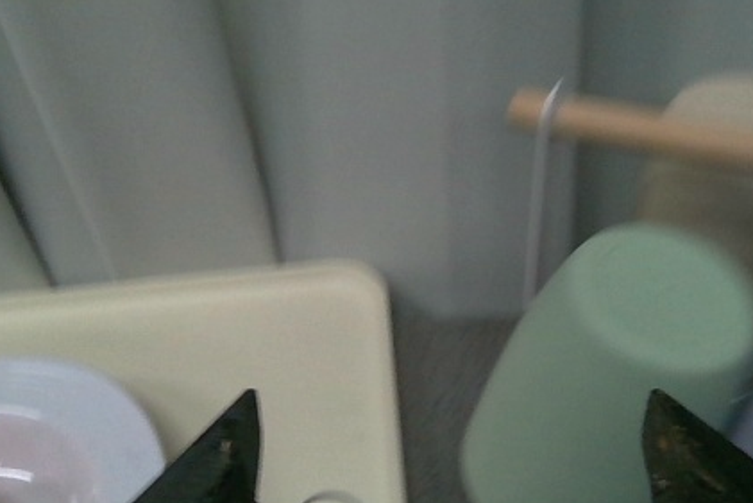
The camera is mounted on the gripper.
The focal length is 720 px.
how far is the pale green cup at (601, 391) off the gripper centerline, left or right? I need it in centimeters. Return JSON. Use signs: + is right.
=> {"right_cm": 5.0}
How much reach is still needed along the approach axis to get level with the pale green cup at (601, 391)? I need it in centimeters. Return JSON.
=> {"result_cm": 6.8}
